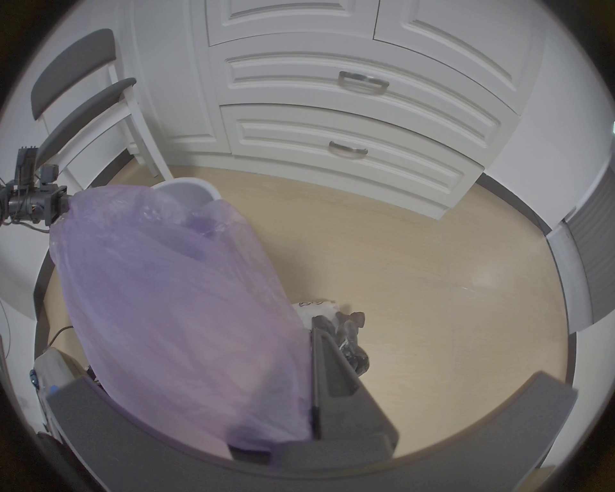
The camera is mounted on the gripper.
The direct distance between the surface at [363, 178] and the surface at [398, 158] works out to 13.0 cm.
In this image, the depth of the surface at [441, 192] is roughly 42.0 cm.
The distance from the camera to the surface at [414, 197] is 48.4 cm.
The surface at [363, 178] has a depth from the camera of 49.3 cm.
